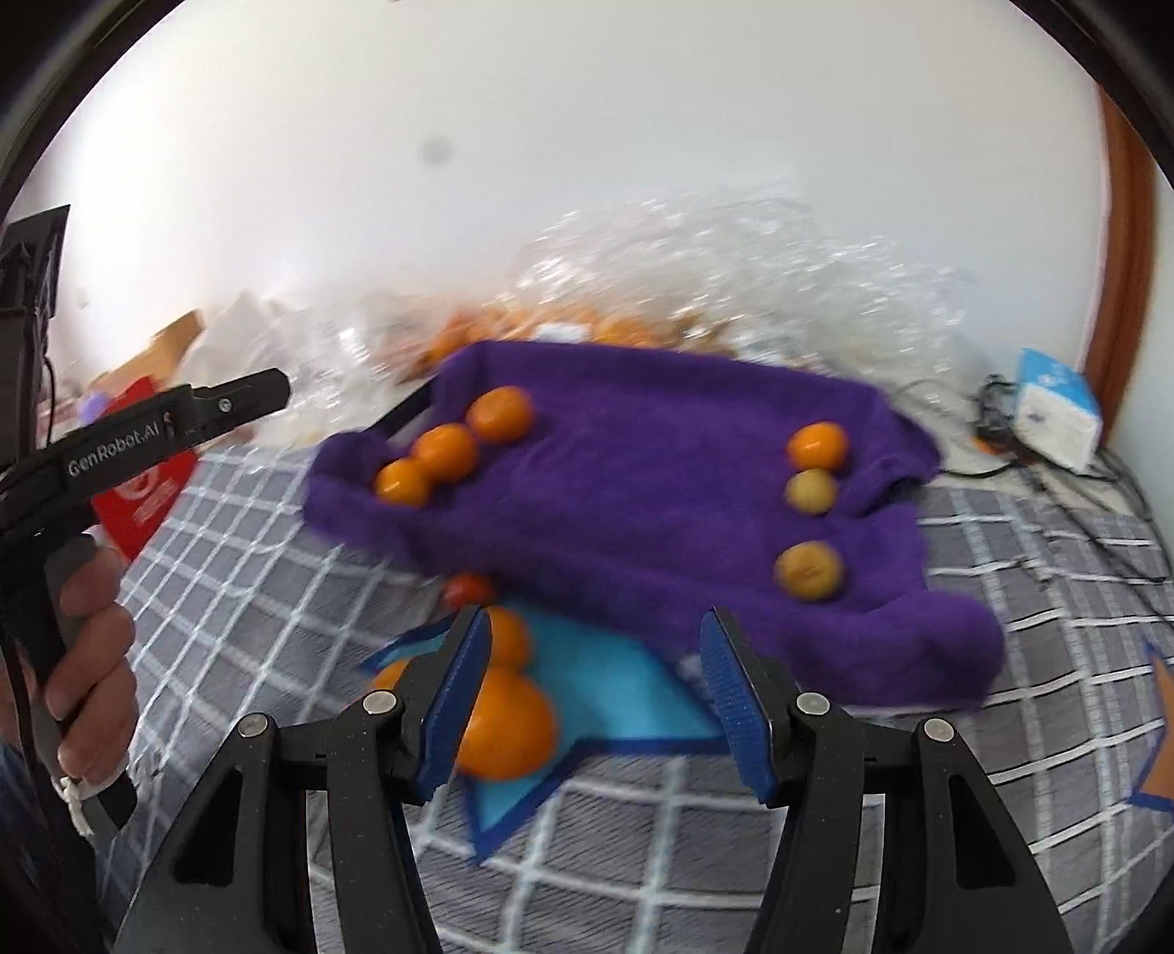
Operator: For this image, determine the depth of the small orange at column 446, row 452.
Robot: 0.258 m
Operator: In three-dimensional space, how far apart are the purple towel at column 637, row 511 and the small orange at column 446, row 452?
Robot: 0.118 m
Operator: How wide should I open the fingers to get around the small orange at column 446, row 452?
Robot: 0.037 m
